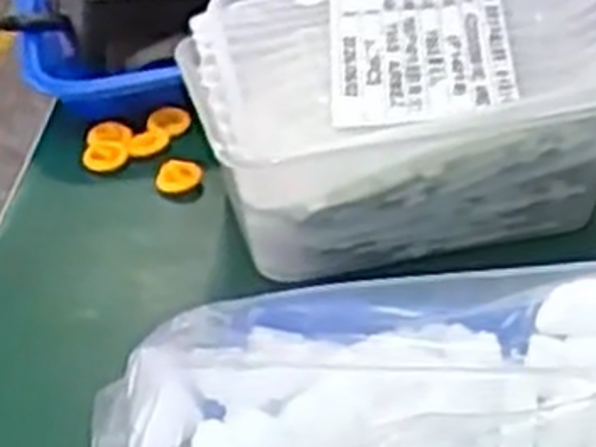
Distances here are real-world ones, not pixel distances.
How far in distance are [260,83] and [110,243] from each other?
9.2cm

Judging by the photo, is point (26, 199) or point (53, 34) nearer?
point (26, 199)

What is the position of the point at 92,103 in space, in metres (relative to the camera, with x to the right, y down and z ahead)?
(-0.094, -0.055, 0.572)

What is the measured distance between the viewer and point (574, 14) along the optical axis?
1.658 feet

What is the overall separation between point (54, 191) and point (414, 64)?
169 millimetres

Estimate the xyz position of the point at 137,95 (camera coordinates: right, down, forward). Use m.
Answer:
(-0.073, -0.058, 0.568)

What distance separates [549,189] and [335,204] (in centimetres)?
8.5

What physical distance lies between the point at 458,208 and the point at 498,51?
6.5 centimetres

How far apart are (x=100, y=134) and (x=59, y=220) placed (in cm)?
5.6

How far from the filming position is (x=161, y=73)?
0.563 m

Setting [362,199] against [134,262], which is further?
[134,262]

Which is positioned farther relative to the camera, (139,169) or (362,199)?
(139,169)

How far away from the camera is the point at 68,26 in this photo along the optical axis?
61.3 cm

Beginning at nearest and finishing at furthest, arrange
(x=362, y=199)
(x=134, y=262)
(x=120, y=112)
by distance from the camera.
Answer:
1. (x=362, y=199)
2. (x=134, y=262)
3. (x=120, y=112)

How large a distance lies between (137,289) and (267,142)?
80mm

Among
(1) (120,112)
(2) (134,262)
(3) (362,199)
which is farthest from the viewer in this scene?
(1) (120,112)

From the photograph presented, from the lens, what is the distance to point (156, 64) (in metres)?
0.571

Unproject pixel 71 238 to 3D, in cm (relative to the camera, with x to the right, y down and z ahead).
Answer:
(-9.4, 0.6, 52.0)

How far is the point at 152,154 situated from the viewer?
1.829ft

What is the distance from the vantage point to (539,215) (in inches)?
19.15

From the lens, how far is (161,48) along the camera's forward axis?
58.2 cm

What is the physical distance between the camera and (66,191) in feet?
1.782

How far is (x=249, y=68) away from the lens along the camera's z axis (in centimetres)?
50.3
